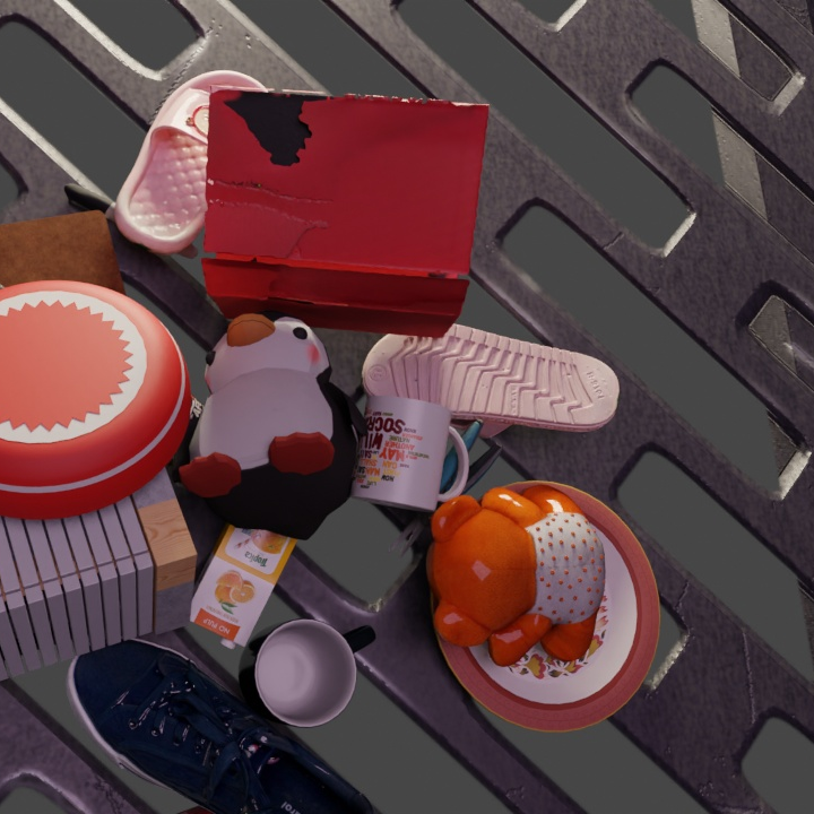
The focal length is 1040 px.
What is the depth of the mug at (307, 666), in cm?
87.4
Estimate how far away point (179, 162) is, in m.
0.95
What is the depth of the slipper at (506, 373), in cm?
99.0
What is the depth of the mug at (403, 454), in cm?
91.3
